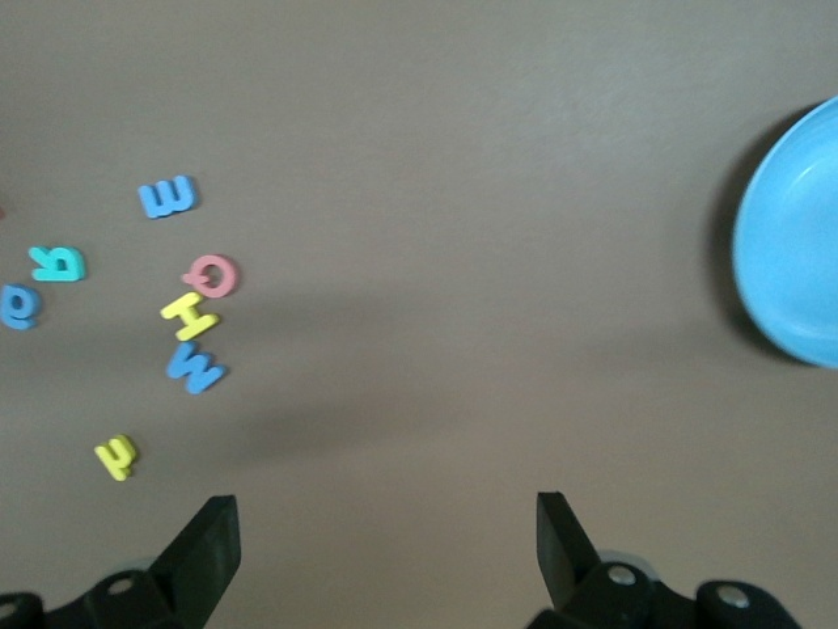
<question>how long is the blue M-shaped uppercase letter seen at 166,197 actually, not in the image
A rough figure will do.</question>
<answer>40 millimetres</answer>
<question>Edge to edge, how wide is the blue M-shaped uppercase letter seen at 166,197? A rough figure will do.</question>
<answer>23 millimetres</answer>
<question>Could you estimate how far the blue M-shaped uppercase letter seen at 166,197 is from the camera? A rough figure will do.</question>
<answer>365 millimetres</answer>
